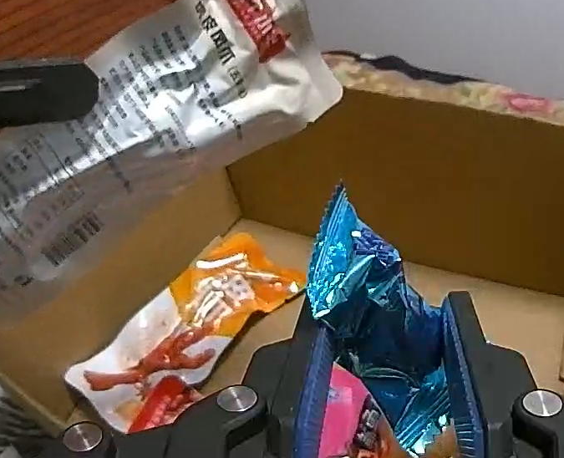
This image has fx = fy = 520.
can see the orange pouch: yes
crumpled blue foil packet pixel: (374, 309)
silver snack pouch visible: yes
